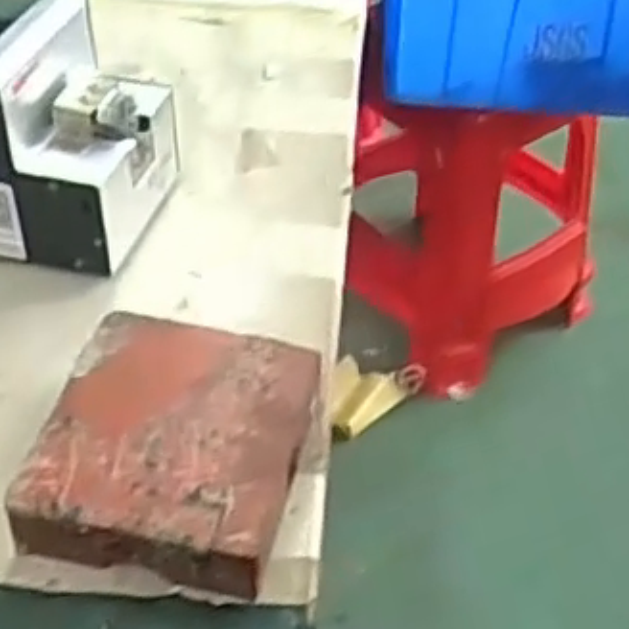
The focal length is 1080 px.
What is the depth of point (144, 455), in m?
0.56
